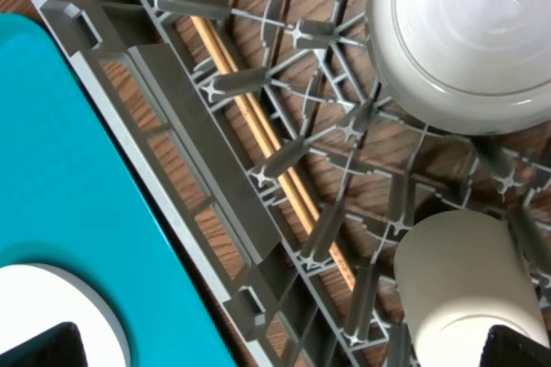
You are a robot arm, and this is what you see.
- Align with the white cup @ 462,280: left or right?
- right
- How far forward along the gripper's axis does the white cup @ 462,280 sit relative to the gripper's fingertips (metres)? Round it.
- 0.09 metres
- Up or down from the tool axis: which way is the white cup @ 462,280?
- down
